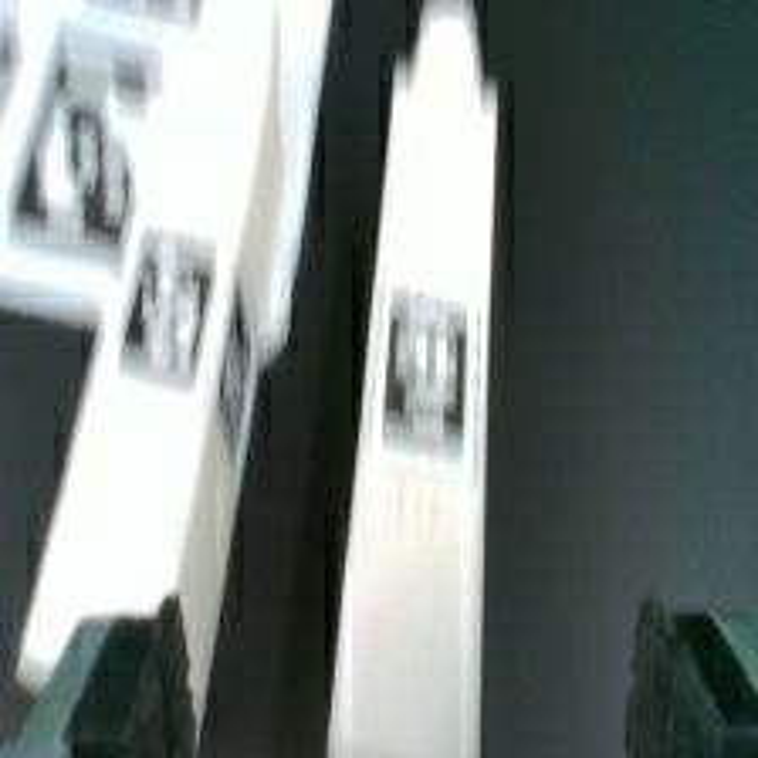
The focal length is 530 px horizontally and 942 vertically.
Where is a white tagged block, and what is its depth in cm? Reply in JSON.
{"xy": [407, 651], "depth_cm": 11.3}
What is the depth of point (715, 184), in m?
0.21
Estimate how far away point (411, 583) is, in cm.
11.9
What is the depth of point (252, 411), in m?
0.17
